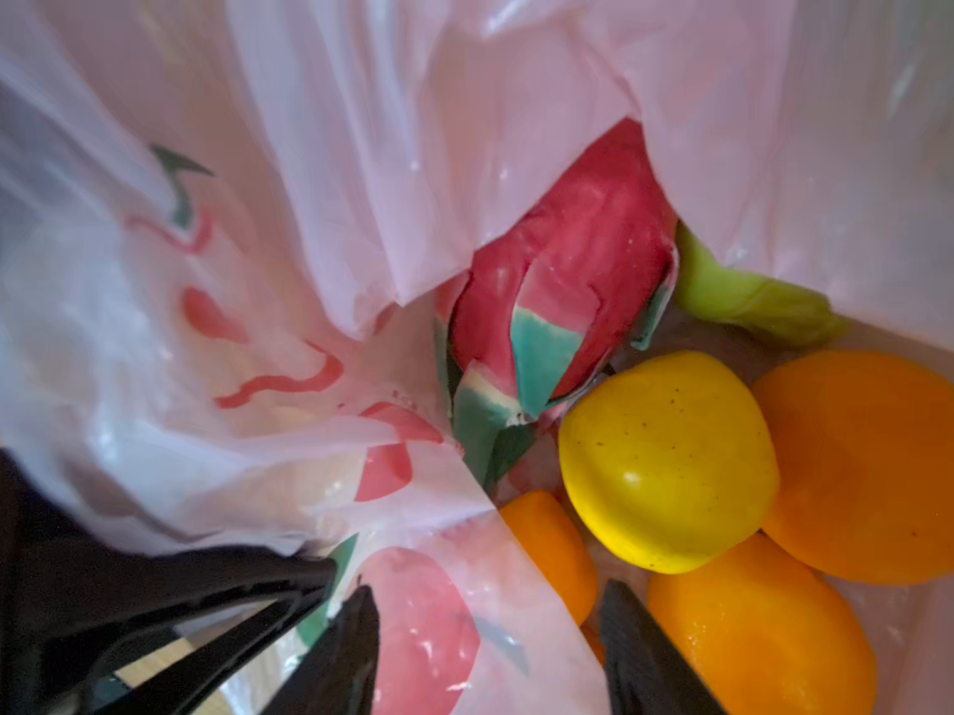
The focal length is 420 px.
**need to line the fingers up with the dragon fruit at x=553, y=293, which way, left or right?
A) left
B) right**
B) right

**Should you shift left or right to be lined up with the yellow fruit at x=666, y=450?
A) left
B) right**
B) right

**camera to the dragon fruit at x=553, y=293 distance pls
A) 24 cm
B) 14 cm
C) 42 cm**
B) 14 cm

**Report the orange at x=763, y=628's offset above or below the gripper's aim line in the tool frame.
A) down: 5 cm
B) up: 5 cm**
A) down: 5 cm

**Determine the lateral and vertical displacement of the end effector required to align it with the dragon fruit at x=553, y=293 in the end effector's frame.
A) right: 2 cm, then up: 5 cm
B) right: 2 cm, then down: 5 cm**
A) right: 2 cm, then up: 5 cm

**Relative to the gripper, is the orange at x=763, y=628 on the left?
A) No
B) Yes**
A) No

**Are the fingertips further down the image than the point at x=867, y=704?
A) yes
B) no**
B) no

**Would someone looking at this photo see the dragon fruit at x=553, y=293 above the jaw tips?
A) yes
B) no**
A) yes

